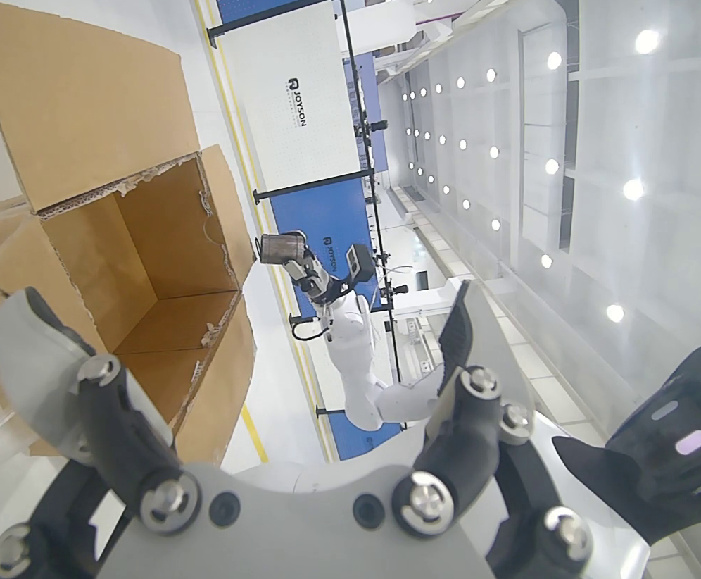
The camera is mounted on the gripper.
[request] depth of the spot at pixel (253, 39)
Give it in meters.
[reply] ~2.53 meters
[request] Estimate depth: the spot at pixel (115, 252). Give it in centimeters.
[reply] ~44 centimeters
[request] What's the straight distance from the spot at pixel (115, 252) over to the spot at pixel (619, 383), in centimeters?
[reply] ~651 centimeters
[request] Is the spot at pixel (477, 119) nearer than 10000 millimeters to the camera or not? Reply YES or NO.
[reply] YES
